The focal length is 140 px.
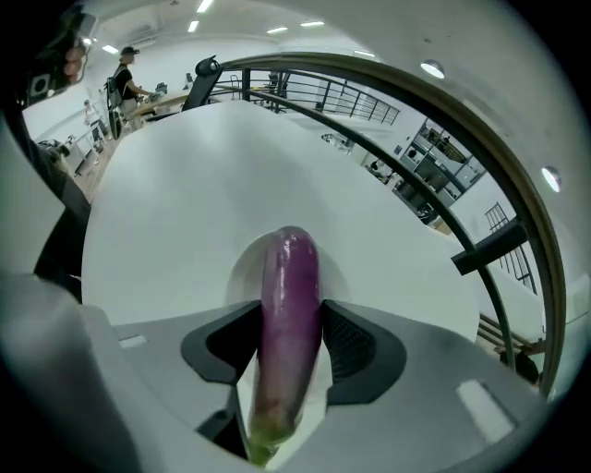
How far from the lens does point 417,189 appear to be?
1.035 ft

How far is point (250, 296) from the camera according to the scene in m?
0.401

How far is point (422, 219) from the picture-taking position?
554.7cm

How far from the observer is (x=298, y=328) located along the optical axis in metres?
0.116

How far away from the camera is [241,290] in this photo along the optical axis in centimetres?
39.2

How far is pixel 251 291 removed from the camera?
1.315 feet
